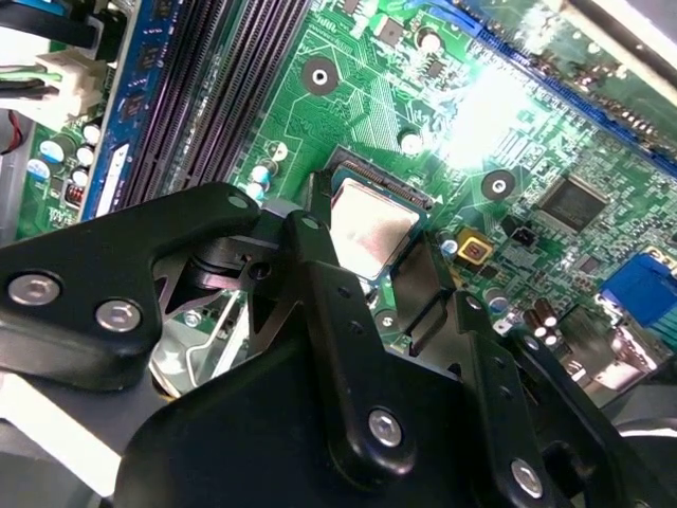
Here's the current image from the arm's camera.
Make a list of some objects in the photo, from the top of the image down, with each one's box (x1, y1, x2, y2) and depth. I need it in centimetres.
- blue RAM module: [80, 0, 184, 220], 11.7 cm
- green motherboard: [18, 0, 677, 324], 15.6 cm
- white cable connector: [0, 50, 107, 131], 12.3 cm
- green motherboard: [17, 122, 84, 239], 16.4 cm

